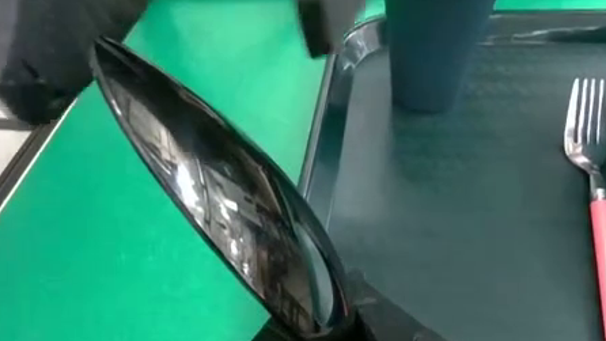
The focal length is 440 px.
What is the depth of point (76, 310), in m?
0.292
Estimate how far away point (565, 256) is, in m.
0.264
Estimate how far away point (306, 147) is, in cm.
33.1
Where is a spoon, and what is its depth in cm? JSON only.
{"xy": [235, 196], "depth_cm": 7.7}
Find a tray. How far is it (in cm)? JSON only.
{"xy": [446, 194], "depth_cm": 30.3}
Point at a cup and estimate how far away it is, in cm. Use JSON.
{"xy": [438, 7], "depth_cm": 26.8}
